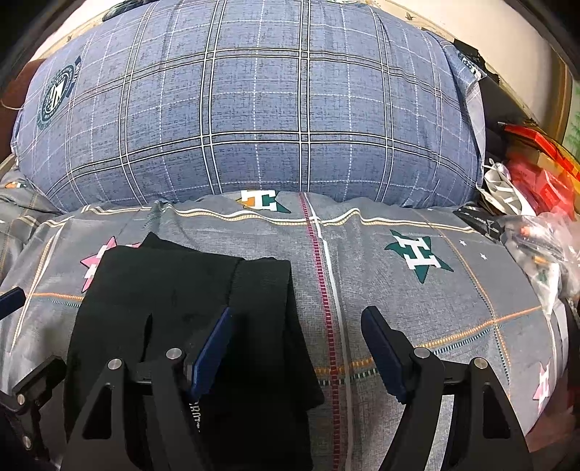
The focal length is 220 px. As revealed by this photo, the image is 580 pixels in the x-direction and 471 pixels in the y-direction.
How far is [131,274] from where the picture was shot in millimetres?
136

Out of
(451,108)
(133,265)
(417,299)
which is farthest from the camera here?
(451,108)

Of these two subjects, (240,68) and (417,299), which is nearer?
(417,299)

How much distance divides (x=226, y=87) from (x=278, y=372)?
1.218ft

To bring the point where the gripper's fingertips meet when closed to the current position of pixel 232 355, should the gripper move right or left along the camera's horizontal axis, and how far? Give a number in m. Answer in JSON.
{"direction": "left", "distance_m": 0.038}

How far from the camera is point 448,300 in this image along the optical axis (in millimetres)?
207

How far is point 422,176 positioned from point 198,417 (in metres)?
0.501

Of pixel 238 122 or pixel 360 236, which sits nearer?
pixel 360 236

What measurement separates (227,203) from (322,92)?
0.238 meters

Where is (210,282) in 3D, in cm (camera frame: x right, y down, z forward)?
(-5.8, 2.2, 14.2)

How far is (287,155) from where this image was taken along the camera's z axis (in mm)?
337

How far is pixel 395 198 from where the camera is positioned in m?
0.414

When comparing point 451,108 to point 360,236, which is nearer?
point 360,236

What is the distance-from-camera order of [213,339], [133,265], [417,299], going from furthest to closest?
[417,299] > [133,265] > [213,339]

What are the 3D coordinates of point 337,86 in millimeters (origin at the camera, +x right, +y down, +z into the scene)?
(70, -272, 294)

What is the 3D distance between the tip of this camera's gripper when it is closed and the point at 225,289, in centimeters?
5.0

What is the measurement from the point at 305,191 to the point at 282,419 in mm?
344

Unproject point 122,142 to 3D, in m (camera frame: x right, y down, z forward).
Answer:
(-0.294, -0.183, 0.260)

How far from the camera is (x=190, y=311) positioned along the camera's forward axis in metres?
0.125

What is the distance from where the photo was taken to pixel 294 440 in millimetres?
87

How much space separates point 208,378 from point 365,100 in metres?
0.419

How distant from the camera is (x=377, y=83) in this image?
29.8 centimetres

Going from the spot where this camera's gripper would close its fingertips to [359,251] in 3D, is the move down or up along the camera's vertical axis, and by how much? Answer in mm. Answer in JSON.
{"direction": "up", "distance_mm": 34}

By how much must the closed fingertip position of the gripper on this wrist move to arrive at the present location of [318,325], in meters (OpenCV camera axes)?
(0.018, 0.028, 0.051)

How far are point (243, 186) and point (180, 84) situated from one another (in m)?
0.216

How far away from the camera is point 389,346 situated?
79 mm

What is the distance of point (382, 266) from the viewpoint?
231 millimetres
